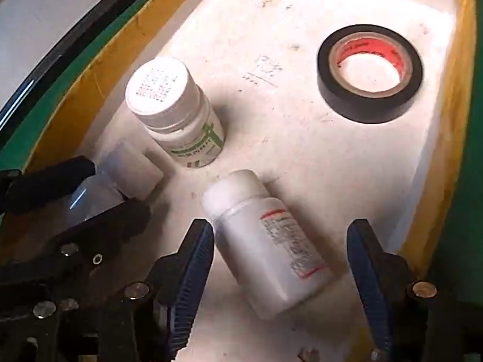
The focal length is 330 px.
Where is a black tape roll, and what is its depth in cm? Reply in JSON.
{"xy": [354, 103], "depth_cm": 16.4}
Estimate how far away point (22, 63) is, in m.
1.364
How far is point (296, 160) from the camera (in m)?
0.168
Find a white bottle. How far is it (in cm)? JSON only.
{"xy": [262, 244], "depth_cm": 12.0}
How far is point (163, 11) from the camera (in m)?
0.199
